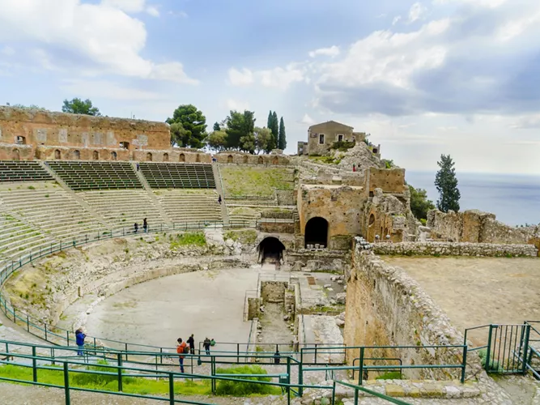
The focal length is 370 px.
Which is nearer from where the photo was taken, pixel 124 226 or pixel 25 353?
pixel 25 353

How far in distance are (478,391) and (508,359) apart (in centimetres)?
79

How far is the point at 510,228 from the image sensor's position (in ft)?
40.3

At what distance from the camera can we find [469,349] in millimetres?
4828

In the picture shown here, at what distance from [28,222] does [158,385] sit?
1627cm

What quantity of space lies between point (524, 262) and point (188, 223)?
18.6 metres

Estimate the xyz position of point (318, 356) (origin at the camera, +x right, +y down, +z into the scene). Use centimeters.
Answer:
(150, 475, 1133)

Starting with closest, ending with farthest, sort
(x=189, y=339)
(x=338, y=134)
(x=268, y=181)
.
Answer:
(x=189, y=339) < (x=268, y=181) < (x=338, y=134)

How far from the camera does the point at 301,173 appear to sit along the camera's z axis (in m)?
32.7

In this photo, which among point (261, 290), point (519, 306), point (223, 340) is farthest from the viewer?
point (261, 290)

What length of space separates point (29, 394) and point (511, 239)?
1347 centimetres

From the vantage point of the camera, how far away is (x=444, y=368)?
197 inches

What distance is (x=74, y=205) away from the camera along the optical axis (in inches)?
867

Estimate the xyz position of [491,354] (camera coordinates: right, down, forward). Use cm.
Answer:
(310, 212, 508)

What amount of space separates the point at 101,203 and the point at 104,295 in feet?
30.4

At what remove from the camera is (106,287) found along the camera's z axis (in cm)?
1613

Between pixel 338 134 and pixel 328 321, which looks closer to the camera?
pixel 328 321

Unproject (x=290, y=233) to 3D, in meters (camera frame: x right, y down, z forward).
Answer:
(1.29, 1.97, 23.32)

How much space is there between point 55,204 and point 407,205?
807 inches

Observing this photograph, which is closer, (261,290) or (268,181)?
(261,290)

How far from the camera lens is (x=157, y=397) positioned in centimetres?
475

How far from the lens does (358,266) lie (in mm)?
9833

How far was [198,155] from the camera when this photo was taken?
36692 mm
